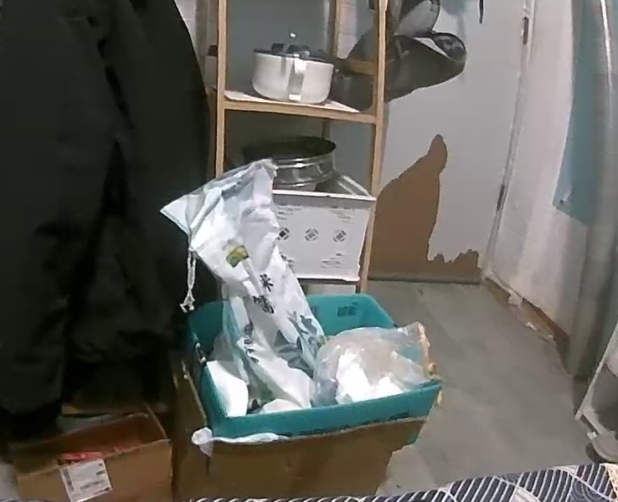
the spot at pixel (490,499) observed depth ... 51.1 centimetres
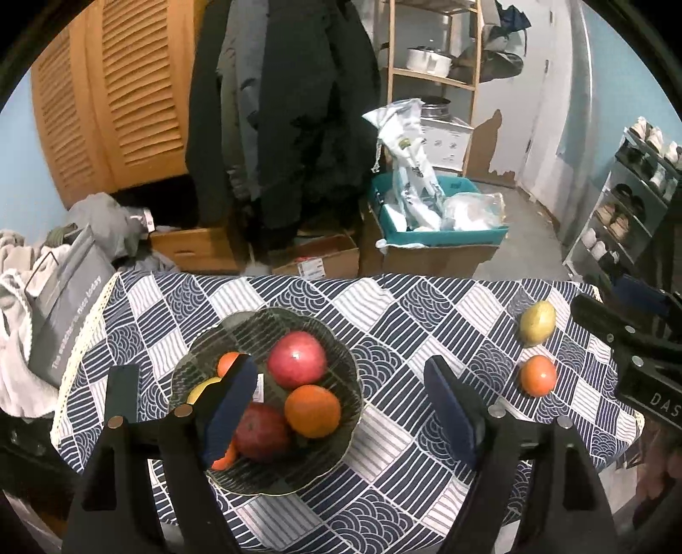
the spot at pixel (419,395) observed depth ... 30.1 centimetres
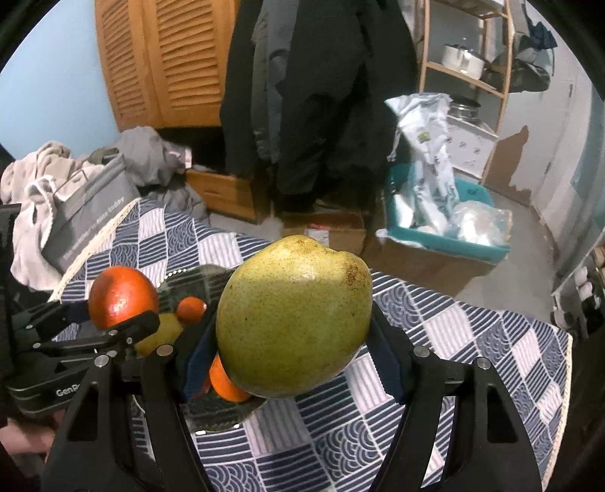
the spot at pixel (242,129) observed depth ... 55.4 centimetres
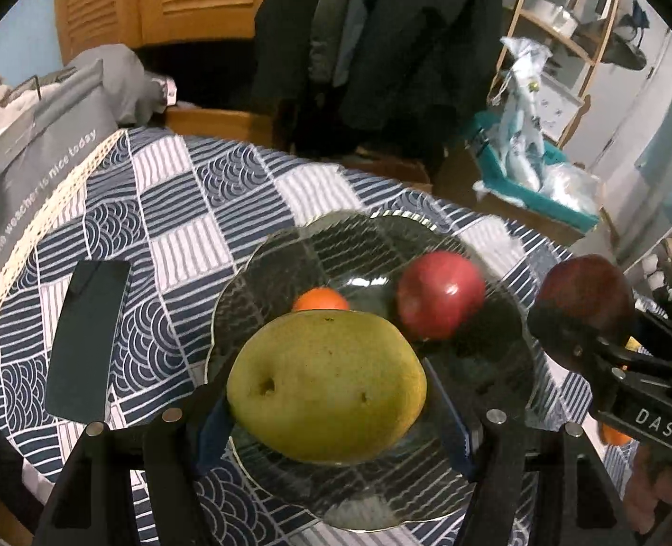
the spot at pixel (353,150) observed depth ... 75.7 centimetres
